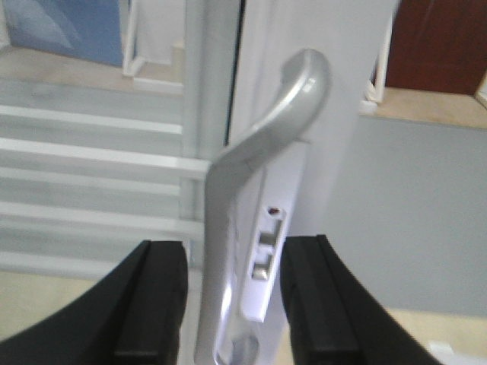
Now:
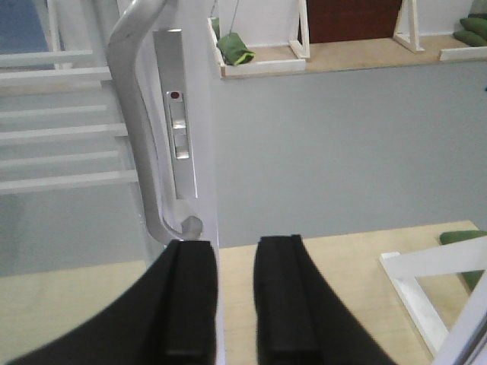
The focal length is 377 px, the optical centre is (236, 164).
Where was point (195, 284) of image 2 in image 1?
on the gripper
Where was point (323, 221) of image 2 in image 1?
hidden
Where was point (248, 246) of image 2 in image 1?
hidden
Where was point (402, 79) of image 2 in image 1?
[480, 145]
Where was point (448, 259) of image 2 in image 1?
out of view
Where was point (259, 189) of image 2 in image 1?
hidden
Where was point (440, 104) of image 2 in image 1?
out of view
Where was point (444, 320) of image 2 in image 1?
out of view
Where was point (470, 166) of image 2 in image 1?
out of view
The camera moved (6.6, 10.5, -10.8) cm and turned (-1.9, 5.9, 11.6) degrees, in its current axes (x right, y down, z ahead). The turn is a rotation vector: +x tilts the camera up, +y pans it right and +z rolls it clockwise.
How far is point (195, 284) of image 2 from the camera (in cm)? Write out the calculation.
Match in image 1: it moves with the camera, so can't triangulate
Depth by eye ≈ 9.5 cm
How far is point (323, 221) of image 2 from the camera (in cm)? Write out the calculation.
Match in image 1: hidden, so can't triangulate
Depth by eye ≈ 154.2 cm
